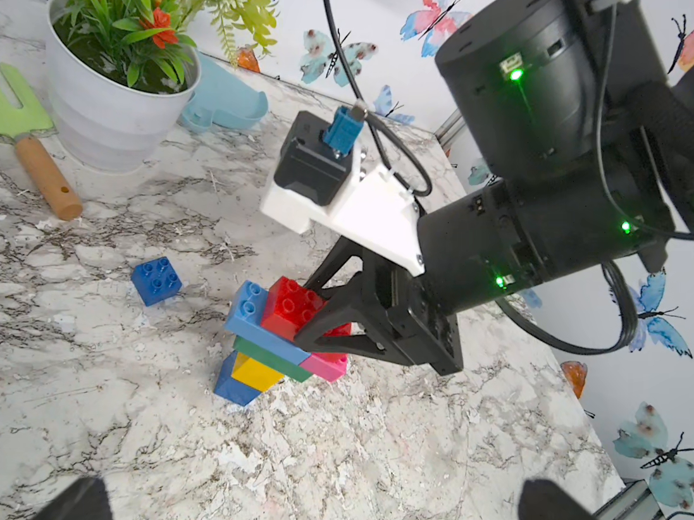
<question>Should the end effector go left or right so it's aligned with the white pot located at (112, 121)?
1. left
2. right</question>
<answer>1</answer>
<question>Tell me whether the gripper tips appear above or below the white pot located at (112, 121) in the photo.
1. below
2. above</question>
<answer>1</answer>
